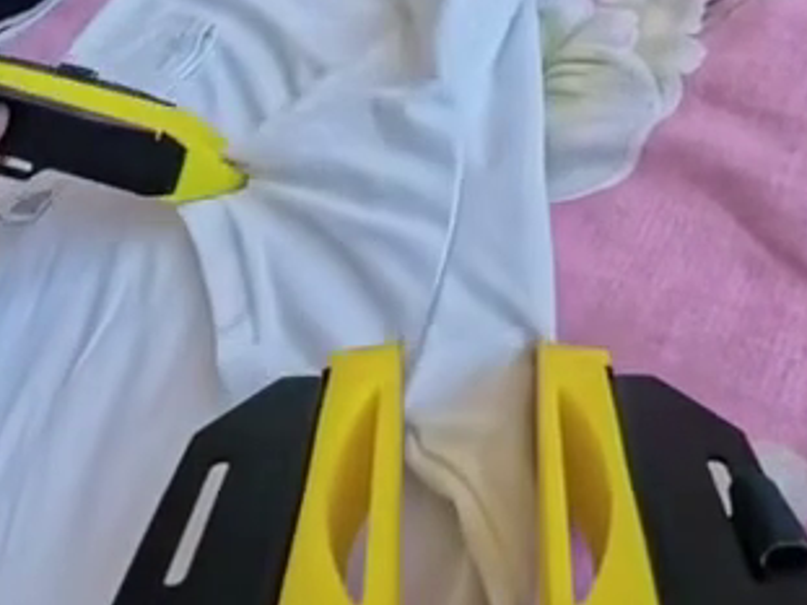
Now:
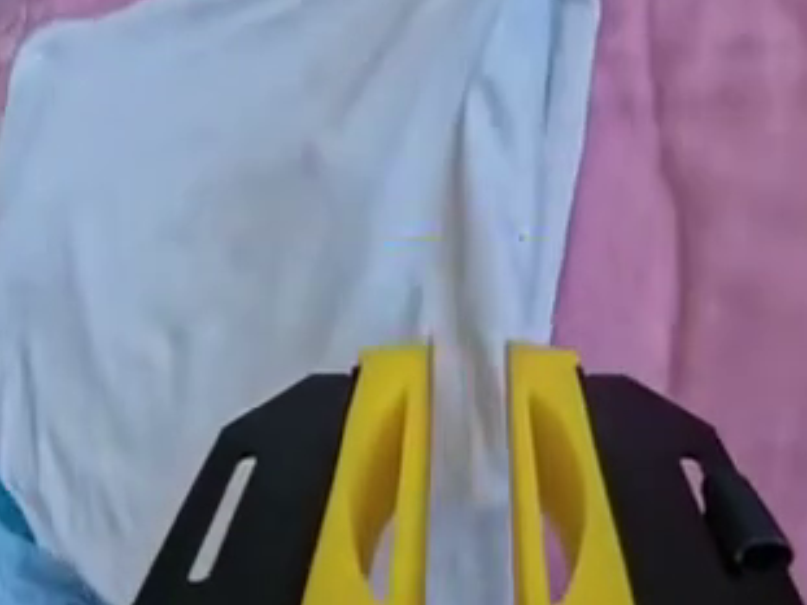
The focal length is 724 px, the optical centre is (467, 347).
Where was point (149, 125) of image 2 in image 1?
out of view
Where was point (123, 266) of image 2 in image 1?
out of view
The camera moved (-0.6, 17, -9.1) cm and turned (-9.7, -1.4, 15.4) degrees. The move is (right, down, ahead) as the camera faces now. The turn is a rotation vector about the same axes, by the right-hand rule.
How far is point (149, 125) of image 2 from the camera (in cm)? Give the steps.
Same point in image 1: out of view, so can't triangulate
Depth: about 31.5 cm
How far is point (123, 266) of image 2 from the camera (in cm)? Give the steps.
Same point in image 1: out of view, so can't triangulate
Depth: about 29.7 cm
